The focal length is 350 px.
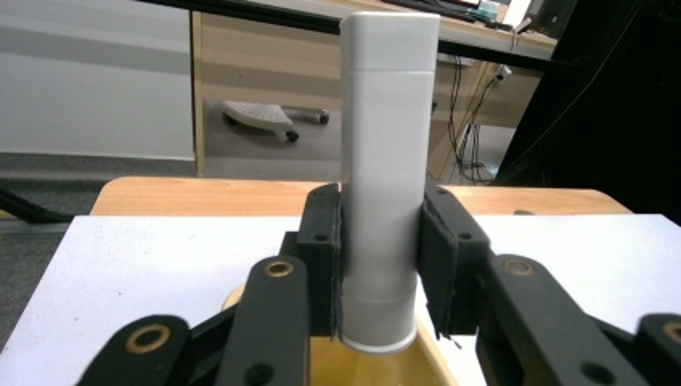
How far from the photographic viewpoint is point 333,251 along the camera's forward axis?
7.7 cm

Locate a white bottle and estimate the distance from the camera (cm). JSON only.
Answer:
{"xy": [391, 161], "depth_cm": 8.5}

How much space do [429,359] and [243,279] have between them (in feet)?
0.616

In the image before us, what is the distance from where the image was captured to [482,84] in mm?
1507

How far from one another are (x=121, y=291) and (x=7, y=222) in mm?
1153

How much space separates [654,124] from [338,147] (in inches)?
50.41

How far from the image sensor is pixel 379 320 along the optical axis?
9.7cm

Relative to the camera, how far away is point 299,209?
407 millimetres

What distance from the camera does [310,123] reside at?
6.635ft

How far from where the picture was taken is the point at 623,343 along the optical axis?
0.198 feet

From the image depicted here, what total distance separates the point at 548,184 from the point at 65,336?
5.397 ft

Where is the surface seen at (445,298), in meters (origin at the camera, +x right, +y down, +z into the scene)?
(0.024, 0.024, 0.079)

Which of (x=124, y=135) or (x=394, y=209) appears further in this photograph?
(x=124, y=135)

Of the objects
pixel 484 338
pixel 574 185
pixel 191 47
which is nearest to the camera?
pixel 484 338

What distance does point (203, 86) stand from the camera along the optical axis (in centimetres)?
124.7

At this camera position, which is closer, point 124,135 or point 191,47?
point 191,47

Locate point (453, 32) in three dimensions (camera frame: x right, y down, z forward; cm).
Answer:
(40.1, -57.0, 123.4)

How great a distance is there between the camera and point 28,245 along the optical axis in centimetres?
99.7
